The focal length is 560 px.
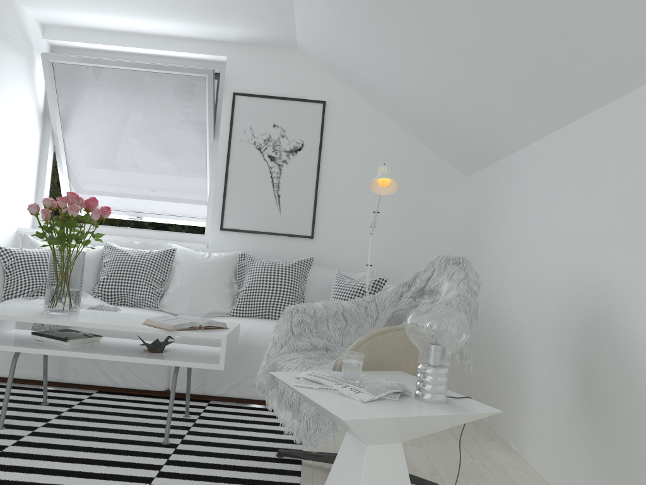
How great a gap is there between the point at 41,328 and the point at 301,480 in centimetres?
184

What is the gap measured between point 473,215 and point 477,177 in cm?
28

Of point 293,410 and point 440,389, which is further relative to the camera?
point 293,410

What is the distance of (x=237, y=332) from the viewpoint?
9.49 ft

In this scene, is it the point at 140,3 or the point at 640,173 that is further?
the point at 140,3

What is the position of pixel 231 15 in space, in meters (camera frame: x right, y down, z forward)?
(-0.63, -1.55, 3.82)

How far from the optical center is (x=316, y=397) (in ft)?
5.04

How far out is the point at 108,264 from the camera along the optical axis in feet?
12.6

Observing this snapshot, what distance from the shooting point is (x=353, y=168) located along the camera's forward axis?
14.2 feet

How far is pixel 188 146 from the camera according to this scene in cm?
453

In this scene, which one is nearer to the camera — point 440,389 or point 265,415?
point 440,389

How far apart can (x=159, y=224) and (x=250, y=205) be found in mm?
4779

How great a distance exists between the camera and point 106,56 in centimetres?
447

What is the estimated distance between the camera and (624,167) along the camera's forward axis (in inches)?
82.3

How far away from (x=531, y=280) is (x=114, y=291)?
2.61m

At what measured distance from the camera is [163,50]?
14.3ft

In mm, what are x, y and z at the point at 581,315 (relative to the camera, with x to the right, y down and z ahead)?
(1072, 302, 2316)

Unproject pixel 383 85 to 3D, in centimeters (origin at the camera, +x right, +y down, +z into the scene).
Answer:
(41, -106, 378)

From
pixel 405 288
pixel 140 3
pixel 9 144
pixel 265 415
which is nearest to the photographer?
pixel 405 288

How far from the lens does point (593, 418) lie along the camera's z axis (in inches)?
84.6

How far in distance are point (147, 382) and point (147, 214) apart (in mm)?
1989

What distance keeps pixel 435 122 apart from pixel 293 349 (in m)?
2.01

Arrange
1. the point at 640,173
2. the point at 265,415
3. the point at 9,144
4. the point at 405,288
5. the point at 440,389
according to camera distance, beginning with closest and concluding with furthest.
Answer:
the point at 440,389
the point at 640,173
the point at 405,288
the point at 265,415
the point at 9,144
